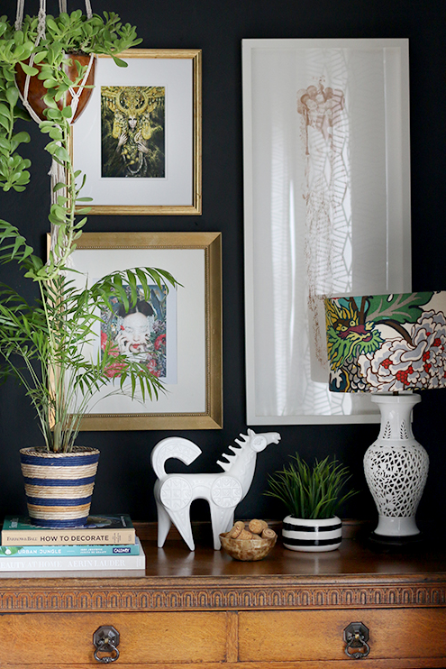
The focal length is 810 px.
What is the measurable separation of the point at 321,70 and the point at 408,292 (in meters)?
0.73

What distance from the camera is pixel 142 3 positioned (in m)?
2.47

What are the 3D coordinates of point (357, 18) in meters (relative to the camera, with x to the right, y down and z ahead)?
(0.42, -0.98, 2.52)

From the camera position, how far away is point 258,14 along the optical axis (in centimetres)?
250

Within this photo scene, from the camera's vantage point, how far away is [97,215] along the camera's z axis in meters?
2.46

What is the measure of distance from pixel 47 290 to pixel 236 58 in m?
0.93

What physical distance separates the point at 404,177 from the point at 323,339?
1.83ft

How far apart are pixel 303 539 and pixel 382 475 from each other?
280 millimetres

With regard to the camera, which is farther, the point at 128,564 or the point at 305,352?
the point at 305,352

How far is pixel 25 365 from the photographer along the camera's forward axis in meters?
2.43

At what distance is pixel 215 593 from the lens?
6.44 feet

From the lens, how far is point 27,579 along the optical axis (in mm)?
1943

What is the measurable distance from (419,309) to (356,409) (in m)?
0.51

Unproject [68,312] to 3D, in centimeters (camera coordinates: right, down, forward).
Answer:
(-40, -6, 210)

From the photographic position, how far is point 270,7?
8.21 feet

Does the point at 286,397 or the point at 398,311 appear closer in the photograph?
the point at 398,311

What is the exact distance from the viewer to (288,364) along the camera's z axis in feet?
8.17

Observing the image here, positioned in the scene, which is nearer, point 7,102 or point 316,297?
point 7,102

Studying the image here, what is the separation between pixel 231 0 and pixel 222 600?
5.74 ft

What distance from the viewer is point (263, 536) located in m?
2.14

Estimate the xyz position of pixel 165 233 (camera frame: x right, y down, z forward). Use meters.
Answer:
(-0.17, -0.31, 2.46)
